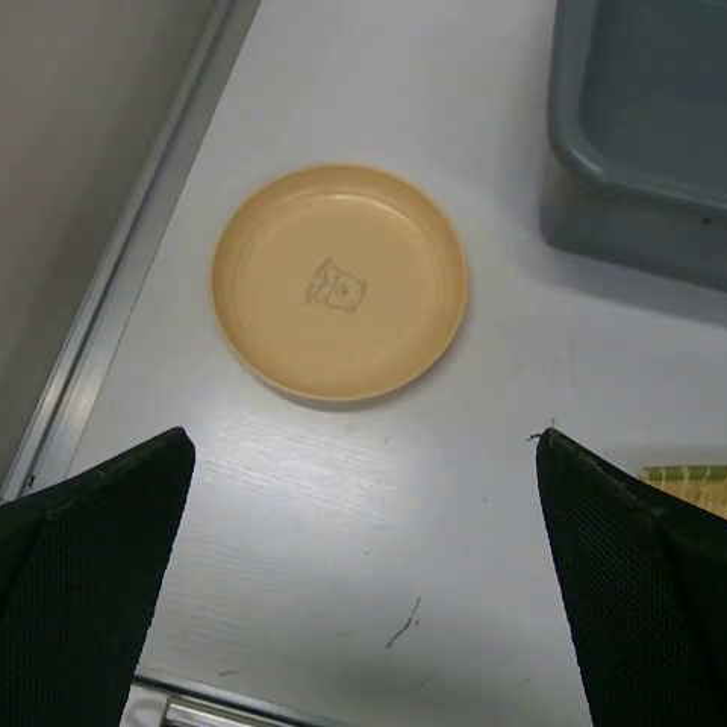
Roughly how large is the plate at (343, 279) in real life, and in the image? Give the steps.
Physical size ≈ 19.6 cm
Edges: (212, 283), (467, 283)
Size in pixels = 467 - 212 = 255 px
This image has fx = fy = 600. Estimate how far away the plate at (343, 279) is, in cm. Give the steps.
Distance = focal length × physical size / size in pixels = 600 × 19.6 / 255 = 46.1 cm
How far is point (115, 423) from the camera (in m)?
0.441
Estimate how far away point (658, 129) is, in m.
0.530
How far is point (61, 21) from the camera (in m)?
0.401
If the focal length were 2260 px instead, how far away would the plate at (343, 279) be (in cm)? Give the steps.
Distance = focal length × physical size / size in pixels = 2260 × 19.6 / 255 = 173.7 cm
